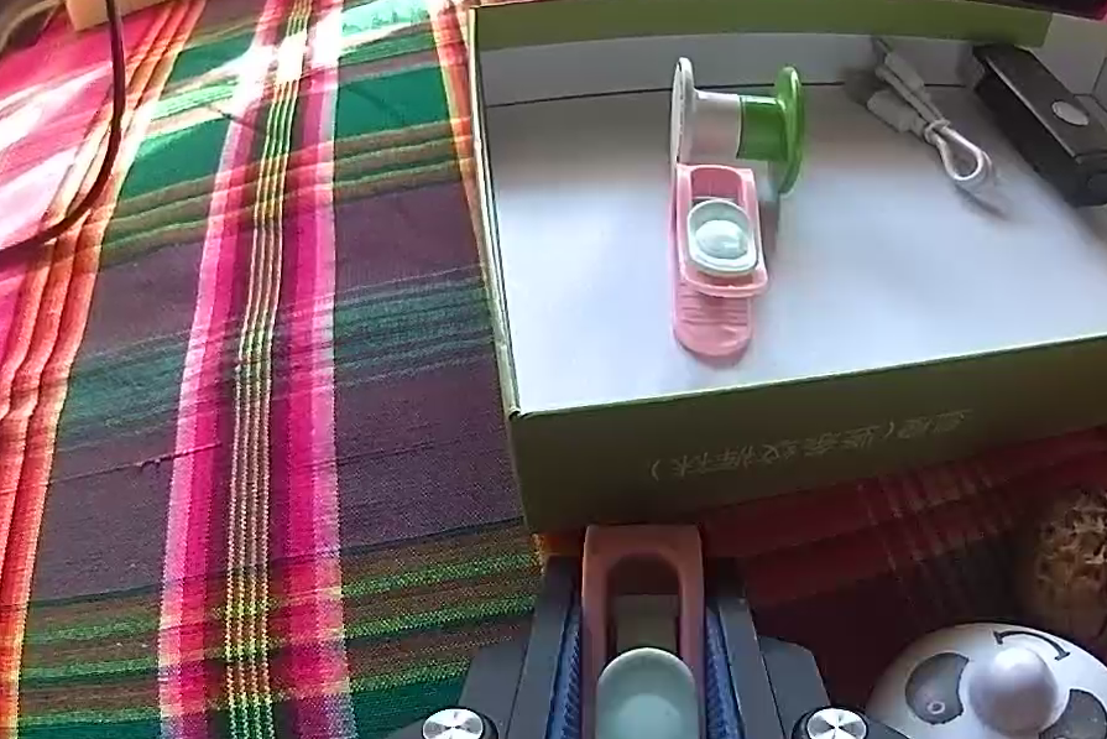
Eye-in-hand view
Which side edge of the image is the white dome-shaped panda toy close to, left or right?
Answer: right
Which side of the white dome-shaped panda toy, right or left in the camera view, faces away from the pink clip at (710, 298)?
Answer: right
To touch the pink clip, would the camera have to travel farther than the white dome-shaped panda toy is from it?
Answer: yes
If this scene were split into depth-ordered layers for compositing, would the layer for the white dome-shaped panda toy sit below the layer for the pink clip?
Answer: no
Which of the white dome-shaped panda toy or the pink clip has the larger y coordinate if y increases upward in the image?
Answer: the pink clip
